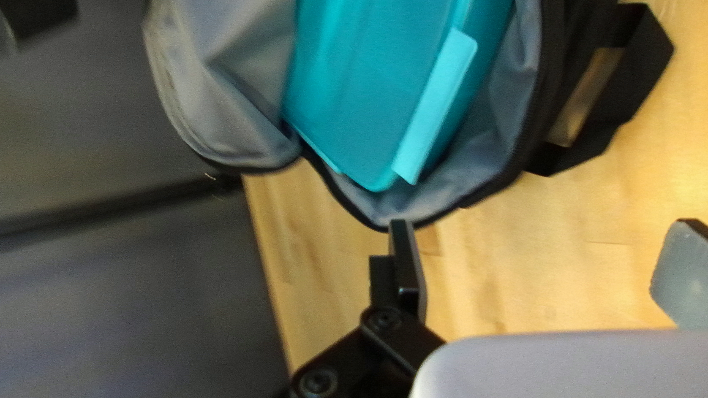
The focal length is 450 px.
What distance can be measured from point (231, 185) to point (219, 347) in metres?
0.316

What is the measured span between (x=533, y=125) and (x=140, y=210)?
0.713 metres

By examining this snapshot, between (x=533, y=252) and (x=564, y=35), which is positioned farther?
(x=533, y=252)

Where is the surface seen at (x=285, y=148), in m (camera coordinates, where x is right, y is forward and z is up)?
(-0.058, 0.379, 0.043)

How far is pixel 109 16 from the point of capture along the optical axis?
0.751 metres

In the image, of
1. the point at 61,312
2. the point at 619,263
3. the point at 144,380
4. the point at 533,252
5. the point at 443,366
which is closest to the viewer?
the point at 443,366

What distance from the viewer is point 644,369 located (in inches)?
2.83

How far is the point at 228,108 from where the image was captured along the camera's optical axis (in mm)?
353

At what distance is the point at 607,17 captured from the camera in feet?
0.892

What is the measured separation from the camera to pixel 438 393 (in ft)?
0.233

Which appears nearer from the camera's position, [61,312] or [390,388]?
[390,388]

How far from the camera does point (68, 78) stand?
73.2 cm

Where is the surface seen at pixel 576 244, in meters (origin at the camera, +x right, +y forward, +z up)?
(0.169, 0.336, -0.035)

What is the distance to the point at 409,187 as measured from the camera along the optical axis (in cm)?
33.6

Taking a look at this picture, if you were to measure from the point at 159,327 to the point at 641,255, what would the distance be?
753 mm

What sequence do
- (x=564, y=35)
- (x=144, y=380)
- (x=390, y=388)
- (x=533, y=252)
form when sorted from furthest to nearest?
(x=144, y=380) > (x=533, y=252) > (x=564, y=35) > (x=390, y=388)

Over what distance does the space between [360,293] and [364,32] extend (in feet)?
1.122

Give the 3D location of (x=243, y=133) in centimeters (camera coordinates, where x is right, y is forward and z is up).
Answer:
(-9.0, 36.4, 5.4)

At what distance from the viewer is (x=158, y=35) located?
374 millimetres

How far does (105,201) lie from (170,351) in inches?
11.42

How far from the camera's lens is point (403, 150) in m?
0.310

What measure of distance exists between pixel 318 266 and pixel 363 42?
370 millimetres

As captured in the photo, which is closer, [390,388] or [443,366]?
[443,366]
